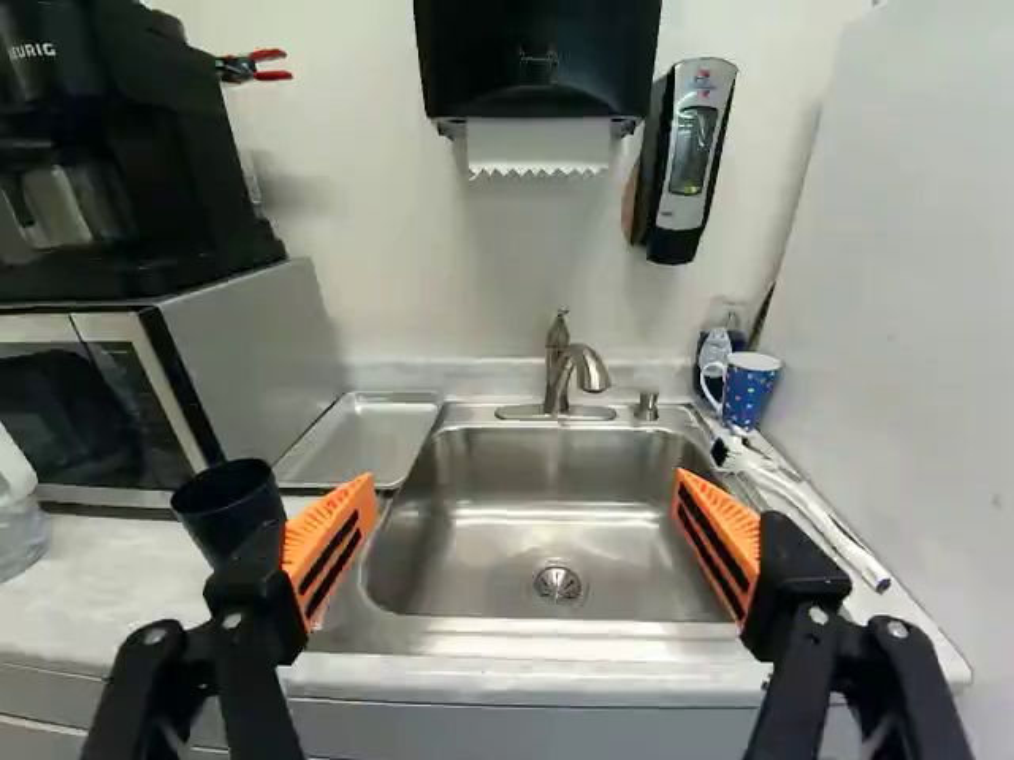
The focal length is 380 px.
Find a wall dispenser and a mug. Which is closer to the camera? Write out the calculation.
Wall dispenser: pixel (691, 98), depth ≈ 56.7 cm
Mug: pixel (748, 371), depth ≈ 68.9 cm
Depths: 56.7 < 68.9
Closer to the camera: wall dispenser
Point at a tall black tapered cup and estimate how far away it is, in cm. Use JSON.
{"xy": [224, 526], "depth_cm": 36.0}
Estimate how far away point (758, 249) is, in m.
0.754
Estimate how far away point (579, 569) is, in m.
0.731
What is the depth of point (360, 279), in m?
0.802
